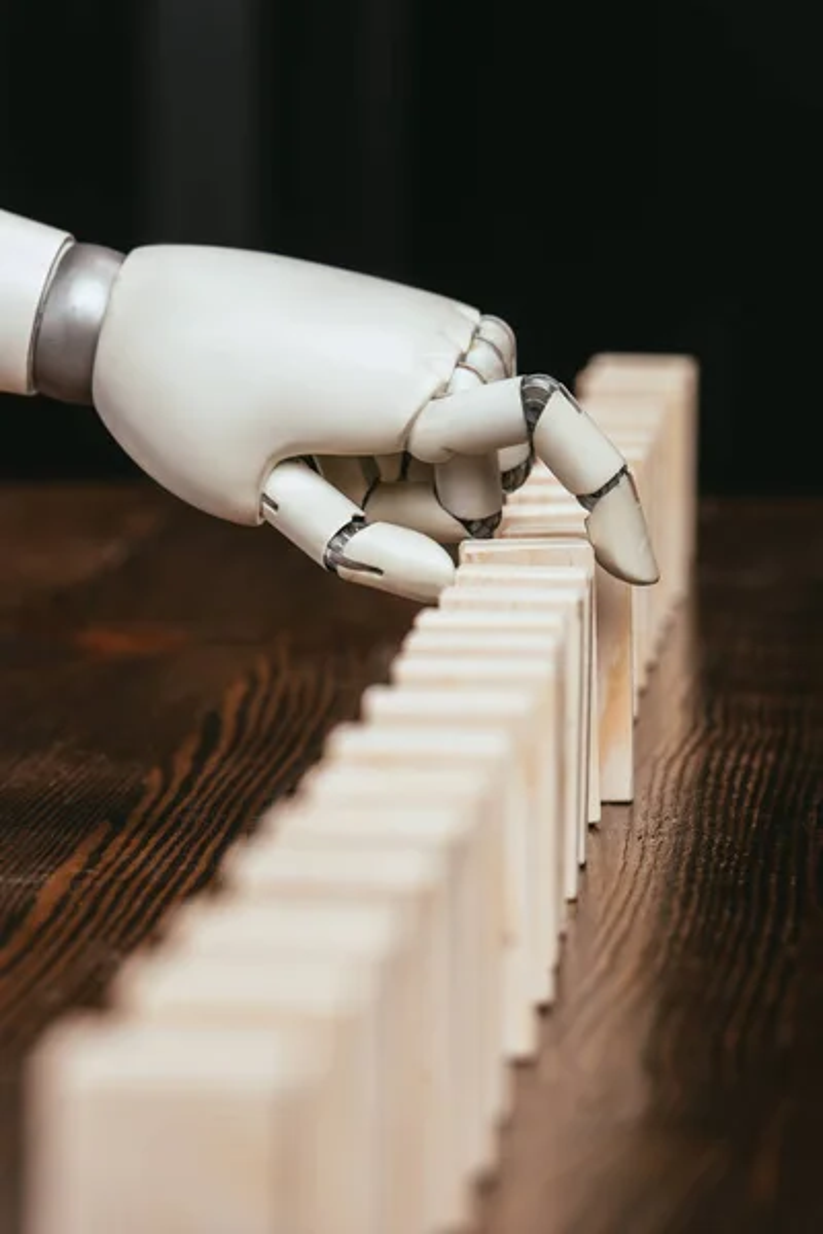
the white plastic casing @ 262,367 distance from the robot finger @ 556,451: 79 mm
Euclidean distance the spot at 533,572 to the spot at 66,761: 214 mm
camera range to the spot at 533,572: 1086 mm
